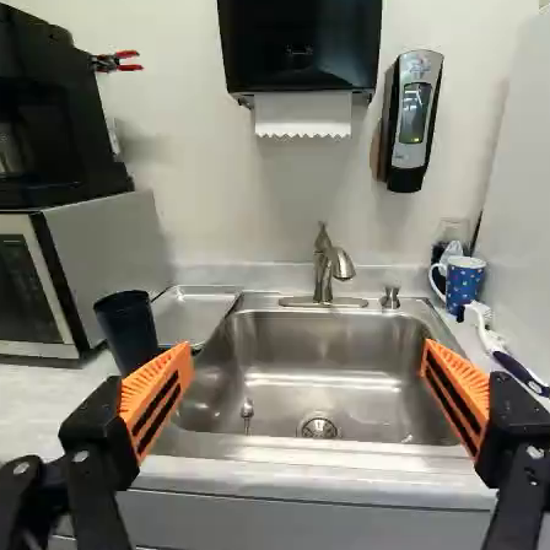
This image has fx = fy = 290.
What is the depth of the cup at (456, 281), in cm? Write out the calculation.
Real size ≈ 14.7 cm
Opposite edges: (437, 295), (485, 261)
Size in the image = √((485 - 437)² + (295 - 261)²) = 59 px
Distance from the camera = focal length × real size / size in the image = 290 × 14.7 / 59 = 72.3 cm
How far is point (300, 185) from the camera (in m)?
0.842
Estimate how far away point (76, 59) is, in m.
0.582
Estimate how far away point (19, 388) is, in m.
0.556
